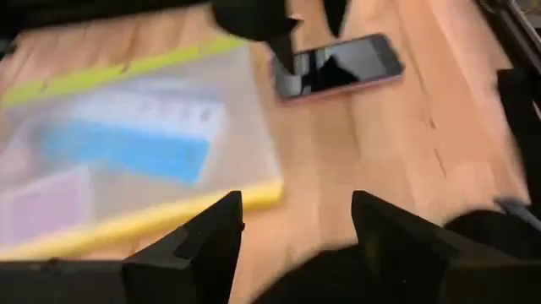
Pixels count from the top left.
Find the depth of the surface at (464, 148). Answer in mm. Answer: ~267 millimeters.
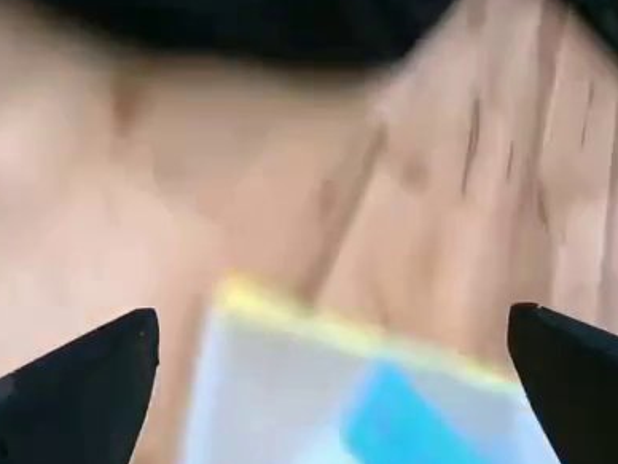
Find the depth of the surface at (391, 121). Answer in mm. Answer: ~352 millimeters.
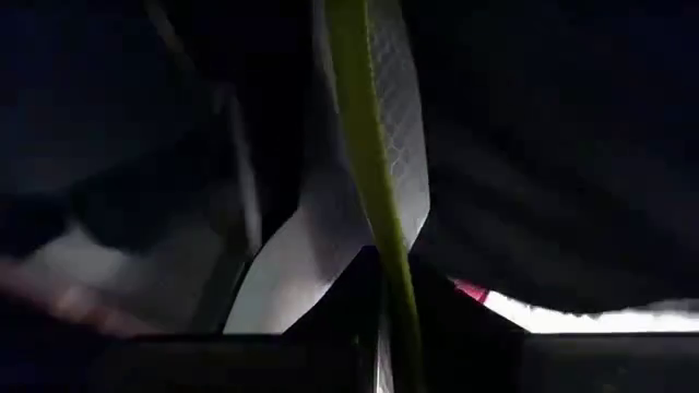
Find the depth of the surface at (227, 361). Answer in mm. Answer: ~35 millimeters.
